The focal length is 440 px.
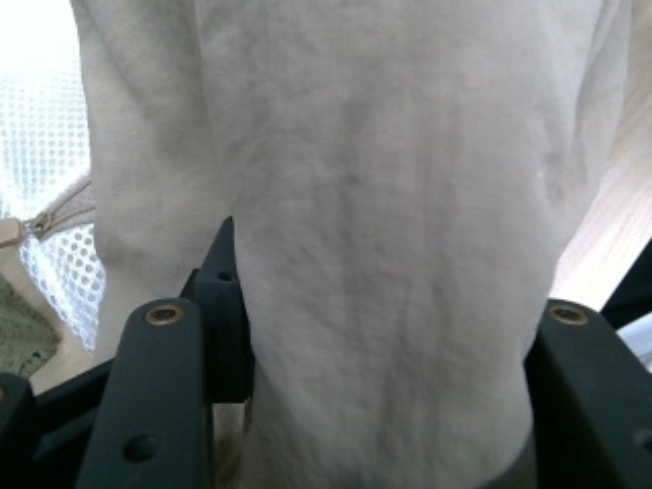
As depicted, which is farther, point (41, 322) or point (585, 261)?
point (585, 261)

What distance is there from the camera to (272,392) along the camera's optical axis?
0.072m

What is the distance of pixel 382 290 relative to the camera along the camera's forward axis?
0.212 feet

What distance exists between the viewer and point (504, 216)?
0.062 m

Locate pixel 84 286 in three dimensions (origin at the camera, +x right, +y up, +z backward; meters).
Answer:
(-0.108, -0.019, -0.193)

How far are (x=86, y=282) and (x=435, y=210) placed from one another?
0.181 meters

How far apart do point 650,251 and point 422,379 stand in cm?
30.5

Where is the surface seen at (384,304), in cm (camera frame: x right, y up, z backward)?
(0.8, -0.9, -6.5)

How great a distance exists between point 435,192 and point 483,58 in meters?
0.019

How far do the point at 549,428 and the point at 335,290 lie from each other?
0.037 metres

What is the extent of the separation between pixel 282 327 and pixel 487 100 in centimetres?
4.5

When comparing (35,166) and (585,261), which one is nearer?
(35,166)

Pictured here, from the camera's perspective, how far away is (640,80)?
0.262 m

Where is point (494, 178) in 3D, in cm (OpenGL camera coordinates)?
(2.3, 0.9, -6.1)

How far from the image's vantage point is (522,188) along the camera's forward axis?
6.3 cm

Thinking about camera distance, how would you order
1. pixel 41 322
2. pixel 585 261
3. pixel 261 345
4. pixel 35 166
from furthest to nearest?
pixel 585 261 > pixel 35 166 > pixel 41 322 > pixel 261 345

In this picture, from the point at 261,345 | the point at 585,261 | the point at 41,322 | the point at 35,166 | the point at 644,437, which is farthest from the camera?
the point at 585,261

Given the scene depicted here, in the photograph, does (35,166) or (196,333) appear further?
(35,166)

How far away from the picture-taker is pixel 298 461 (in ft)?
0.229

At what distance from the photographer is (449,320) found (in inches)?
2.44

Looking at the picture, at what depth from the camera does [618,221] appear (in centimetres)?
23.8

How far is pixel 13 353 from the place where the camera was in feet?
0.508

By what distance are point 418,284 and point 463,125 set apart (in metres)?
0.023
